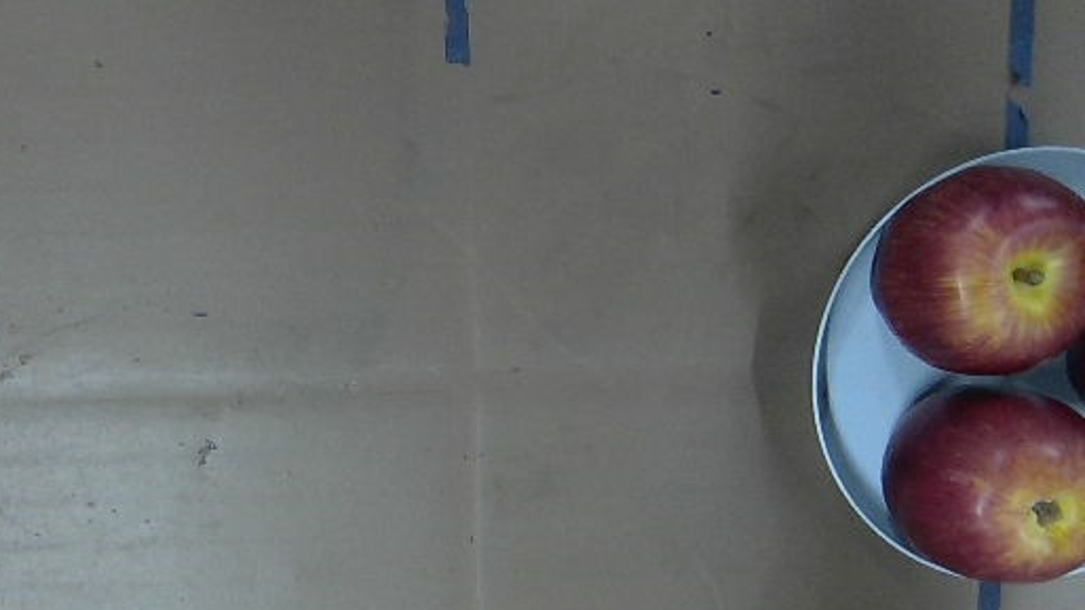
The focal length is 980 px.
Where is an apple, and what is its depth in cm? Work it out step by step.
Location: (980, 260)
Edge pixels: (978, 165), (978, 374)
Size in the image = 374 - 165 = 209 px
Real size: about 7.7 cm
Depth = focal length * real size / size in the image = 980 * 7.7 / 209 = 36.1 cm
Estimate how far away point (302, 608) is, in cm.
44.3
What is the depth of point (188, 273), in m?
0.420
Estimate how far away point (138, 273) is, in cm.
42.1
